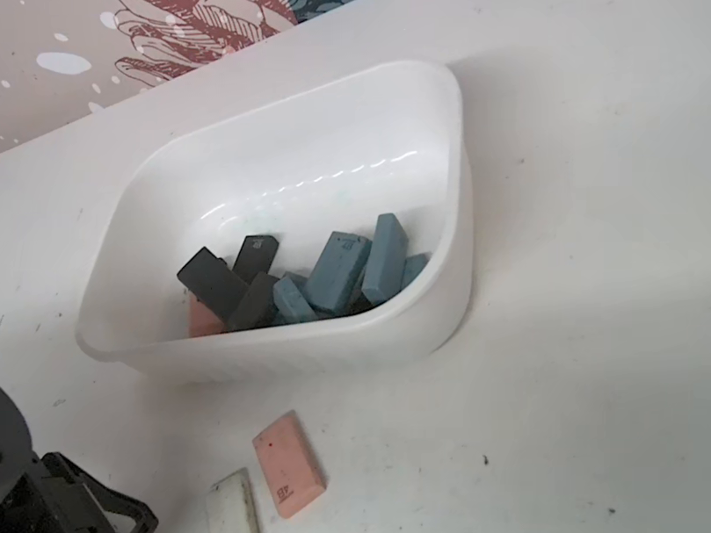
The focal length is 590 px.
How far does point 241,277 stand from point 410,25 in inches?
9.34

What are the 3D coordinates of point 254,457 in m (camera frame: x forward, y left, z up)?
(0.323, 0.057, -0.099)

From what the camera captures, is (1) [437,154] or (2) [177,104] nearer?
(1) [437,154]

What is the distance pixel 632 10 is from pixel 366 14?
0.21 m

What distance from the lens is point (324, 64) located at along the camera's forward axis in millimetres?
493

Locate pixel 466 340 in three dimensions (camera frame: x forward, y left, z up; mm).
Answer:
(307, -55, -35)

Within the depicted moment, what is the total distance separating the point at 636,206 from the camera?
0.31 meters

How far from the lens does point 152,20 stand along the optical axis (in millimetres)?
602

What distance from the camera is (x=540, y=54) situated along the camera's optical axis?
1.281ft

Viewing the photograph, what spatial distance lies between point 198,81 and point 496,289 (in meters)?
0.39

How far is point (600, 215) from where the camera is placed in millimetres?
312

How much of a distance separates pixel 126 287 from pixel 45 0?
1.252 feet

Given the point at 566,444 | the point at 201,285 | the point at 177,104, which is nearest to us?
the point at 566,444

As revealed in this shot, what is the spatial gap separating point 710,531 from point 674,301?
0.298ft

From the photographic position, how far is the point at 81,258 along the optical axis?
509mm

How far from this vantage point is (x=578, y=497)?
0.25 metres

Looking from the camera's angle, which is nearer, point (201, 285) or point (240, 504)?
point (240, 504)

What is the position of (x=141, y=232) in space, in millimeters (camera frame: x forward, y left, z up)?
(411, 154, 23)

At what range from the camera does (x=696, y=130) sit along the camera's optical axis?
315mm

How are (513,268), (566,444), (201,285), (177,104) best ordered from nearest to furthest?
1. (566,444)
2. (513,268)
3. (201,285)
4. (177,104)

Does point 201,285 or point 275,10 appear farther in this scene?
point 275,10

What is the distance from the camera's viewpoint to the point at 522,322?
300mm

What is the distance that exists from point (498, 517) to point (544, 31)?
0.939ft
